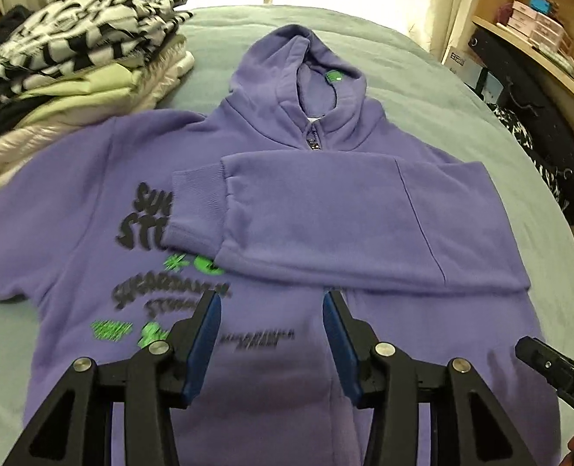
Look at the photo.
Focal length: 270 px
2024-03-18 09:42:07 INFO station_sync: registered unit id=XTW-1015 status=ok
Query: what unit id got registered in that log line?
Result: the registered unit id is XTW-1015.
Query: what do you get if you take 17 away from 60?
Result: 60 minus 17 is 43.
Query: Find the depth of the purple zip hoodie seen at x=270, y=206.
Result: Depth: 20.1cm.
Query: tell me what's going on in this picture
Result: a purple zip-up garment with dark and green prints is spread out on a pale green surface with one sleeve folded across it, and black gripper fingers are reaching in from the bottom.
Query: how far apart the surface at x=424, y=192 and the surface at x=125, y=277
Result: I'd say 28.0cm.
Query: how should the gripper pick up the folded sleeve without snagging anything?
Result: pinch the fabric gently, lift slowly
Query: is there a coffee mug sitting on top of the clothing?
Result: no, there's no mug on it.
